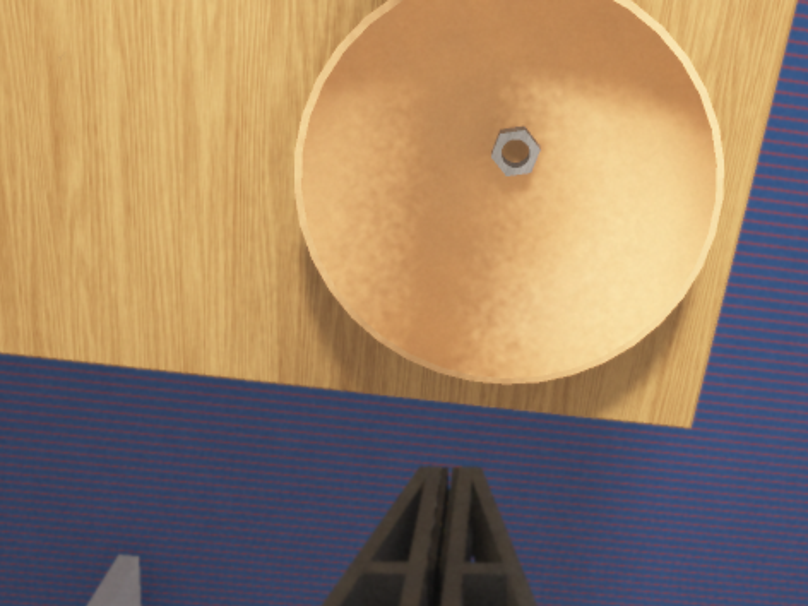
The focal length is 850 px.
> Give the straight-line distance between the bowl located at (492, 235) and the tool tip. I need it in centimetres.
26.0 cm
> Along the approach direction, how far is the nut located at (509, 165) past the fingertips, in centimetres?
25.0 cm
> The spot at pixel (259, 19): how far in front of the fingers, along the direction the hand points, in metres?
0.258 m
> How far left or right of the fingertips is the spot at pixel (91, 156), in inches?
left 7.1 in
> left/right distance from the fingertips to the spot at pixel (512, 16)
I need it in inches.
right 0.4 in
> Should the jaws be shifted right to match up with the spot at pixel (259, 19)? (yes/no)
no
